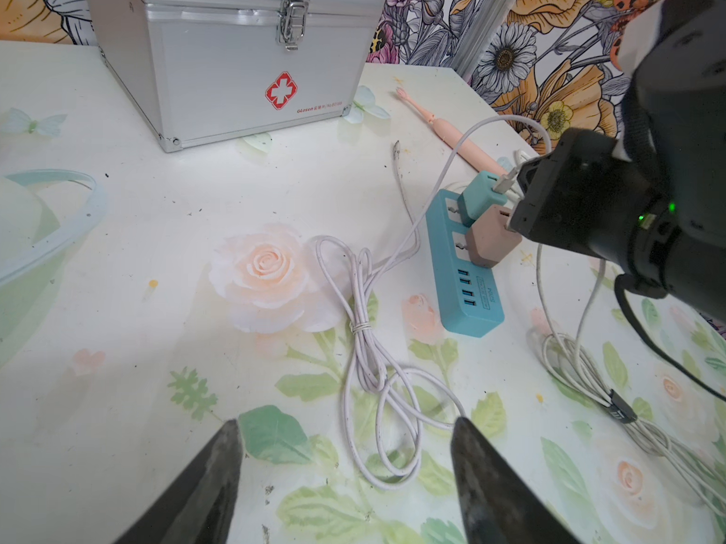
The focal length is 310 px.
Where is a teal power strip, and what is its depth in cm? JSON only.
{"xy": [470, 309], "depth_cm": 29.3}
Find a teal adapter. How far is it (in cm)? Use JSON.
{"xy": [477, 198], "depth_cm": 33.8}
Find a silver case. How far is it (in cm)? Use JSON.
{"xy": [197, 54], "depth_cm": 26.3}
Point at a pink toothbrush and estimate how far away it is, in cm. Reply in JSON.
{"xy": [477, 157], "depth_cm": 48.2}
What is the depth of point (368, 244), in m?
0.335
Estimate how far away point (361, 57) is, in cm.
39.1
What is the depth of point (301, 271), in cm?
29.0
